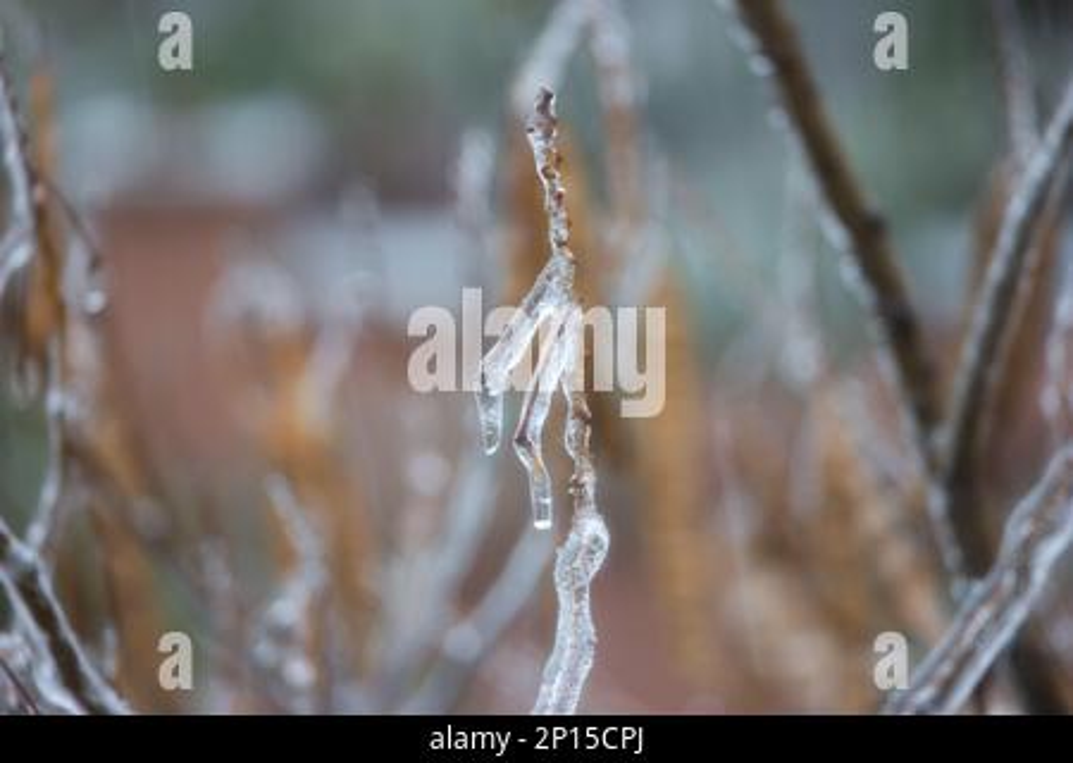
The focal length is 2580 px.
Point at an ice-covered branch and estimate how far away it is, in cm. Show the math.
Position in the image: (535, 413)
Edges: (540, 89), (568, 709)
Apparent size = √((568 − 540)² + (709 − 89)²) = 621 px
True size ≈ 12.0 cm
Depth = focal length × true size ÷ apparent size = 2580 × 12.0 ÷ 621 = 49.9 cm
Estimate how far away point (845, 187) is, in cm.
59.1
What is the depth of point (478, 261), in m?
0.731
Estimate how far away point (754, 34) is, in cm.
58.1
